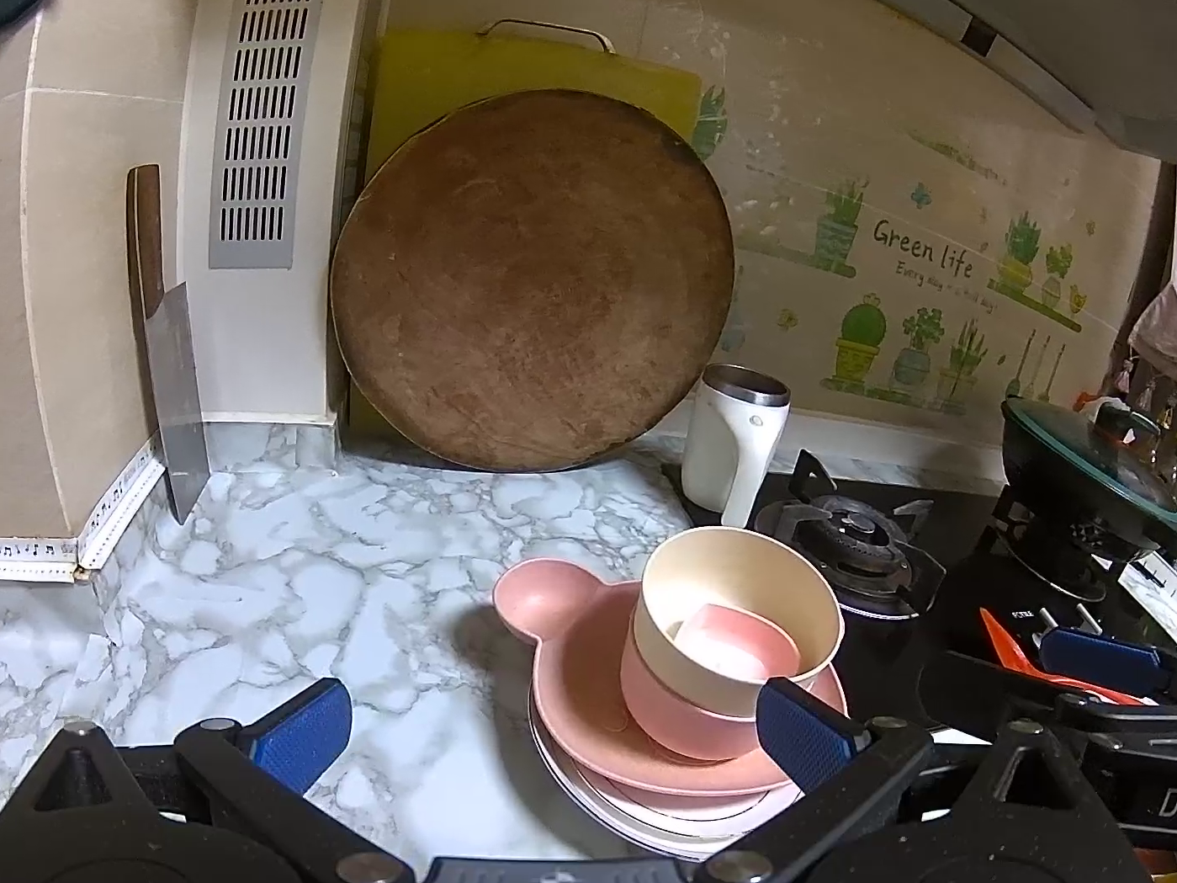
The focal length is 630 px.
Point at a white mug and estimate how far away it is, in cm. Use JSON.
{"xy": [735, 448], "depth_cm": 55.1}
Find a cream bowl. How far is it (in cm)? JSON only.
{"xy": [731, 578], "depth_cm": 36.6}
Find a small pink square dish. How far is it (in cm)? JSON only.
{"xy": [739, 637], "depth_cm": 35.3}
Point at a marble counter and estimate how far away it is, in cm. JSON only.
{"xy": [294, 561], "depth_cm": 47.0}
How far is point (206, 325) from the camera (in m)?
0.491
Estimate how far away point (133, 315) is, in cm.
38.2
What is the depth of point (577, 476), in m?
0.666
